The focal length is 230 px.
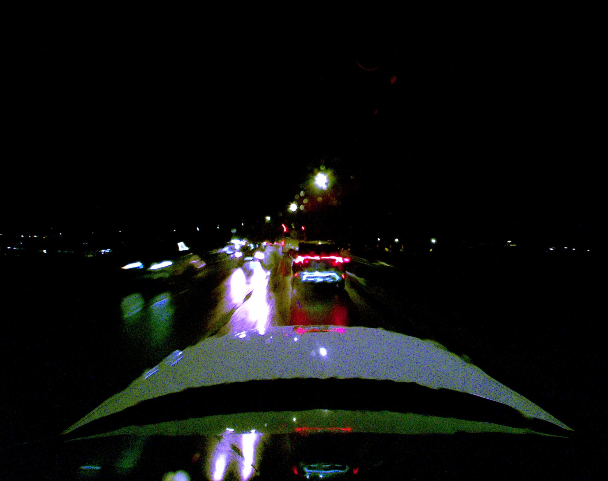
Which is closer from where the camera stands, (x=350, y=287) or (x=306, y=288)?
(x=306, y=288)

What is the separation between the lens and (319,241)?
6.64 m

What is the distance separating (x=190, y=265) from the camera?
9714 millimetres

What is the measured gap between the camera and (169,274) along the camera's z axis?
8.33m

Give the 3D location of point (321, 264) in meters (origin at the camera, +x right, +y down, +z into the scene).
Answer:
(0.38, 0.69, 6.41)

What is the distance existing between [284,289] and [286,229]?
15.9 metres

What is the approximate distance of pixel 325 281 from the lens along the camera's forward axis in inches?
252

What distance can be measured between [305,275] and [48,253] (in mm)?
11649

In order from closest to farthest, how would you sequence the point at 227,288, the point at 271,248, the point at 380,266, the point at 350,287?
the point at 350,287, the point at 227,288, the point at 380,266, the point at 271,248

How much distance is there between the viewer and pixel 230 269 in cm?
1178

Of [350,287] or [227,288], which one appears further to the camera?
[227,288]

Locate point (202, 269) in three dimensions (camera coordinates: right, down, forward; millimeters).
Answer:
(-4994, 1396, 10729)

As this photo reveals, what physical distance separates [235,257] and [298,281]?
10100 millimetres

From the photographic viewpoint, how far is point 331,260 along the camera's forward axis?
6.45 metres

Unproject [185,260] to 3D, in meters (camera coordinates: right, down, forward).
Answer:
(-5.03, 0.88, 9.33)

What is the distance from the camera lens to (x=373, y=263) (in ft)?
29.2

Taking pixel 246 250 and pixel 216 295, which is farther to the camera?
pixel 246 250

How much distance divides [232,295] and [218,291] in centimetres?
65

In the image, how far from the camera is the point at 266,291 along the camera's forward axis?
6.73 m

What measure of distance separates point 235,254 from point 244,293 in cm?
939

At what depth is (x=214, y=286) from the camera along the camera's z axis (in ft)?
25.0

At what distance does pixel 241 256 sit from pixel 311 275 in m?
9.95

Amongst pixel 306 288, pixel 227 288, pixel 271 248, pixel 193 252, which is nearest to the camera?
pixel 306 288
